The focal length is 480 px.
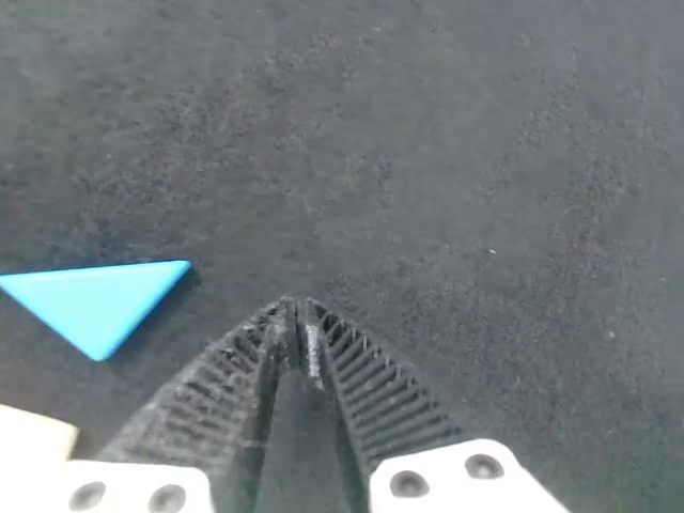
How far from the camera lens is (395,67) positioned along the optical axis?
0.156 metres

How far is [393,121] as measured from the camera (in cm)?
15.4

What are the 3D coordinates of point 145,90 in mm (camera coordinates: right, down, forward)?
(-61, -49, 142)

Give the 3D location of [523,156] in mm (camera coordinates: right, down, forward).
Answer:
(57, -33, 161)

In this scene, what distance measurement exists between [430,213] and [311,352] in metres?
0.063

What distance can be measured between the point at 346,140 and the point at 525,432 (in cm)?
10.8

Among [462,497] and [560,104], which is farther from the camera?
[560,104]

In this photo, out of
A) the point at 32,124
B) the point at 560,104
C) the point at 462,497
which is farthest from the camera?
the point at 560,104

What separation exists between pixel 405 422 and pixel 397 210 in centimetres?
7.8

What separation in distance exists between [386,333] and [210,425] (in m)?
0.071

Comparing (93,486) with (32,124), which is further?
(32,124)

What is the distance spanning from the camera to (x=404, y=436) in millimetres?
85

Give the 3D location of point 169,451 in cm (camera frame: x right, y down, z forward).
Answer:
(-3.1, 3.3, 8.1)

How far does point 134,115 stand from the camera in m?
0.141

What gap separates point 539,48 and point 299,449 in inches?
5.95

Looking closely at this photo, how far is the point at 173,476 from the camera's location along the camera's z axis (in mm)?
73

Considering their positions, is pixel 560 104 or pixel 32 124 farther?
pixel 560 104

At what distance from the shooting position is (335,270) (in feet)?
0.481

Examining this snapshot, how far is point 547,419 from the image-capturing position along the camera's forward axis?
154 mm

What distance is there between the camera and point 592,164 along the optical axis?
0.165m

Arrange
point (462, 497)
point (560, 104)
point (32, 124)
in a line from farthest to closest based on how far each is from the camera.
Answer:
1. point (560, 104)
2. point (32, 124)
3. point (462, 497)

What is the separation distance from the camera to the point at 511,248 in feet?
0.516
